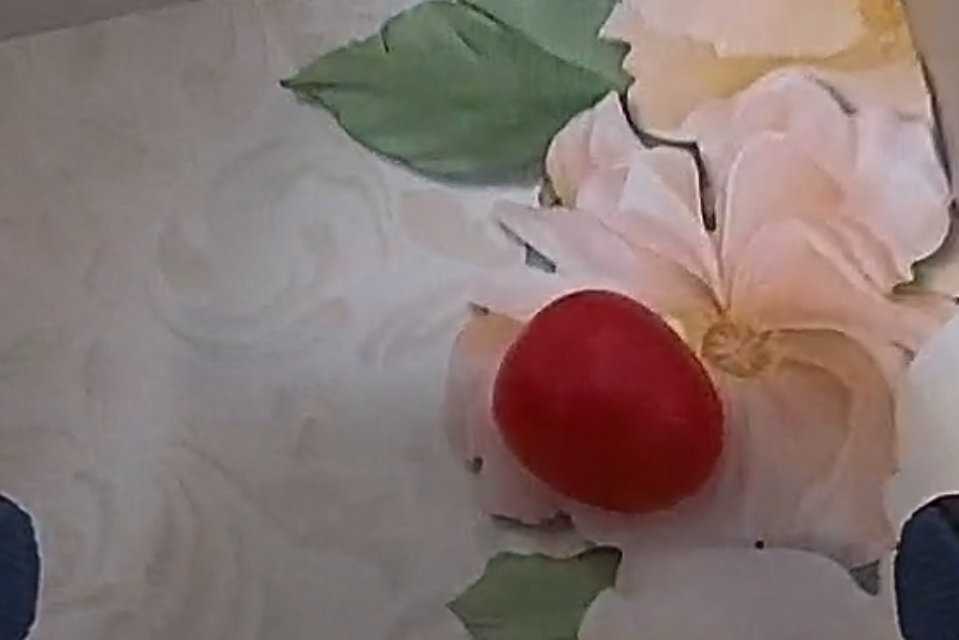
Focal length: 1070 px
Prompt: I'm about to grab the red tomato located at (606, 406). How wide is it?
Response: Around 3.5 cm, I'd say.

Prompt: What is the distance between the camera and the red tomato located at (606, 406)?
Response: The camera is 14.6 cm from the red tomato located at (606, 406).

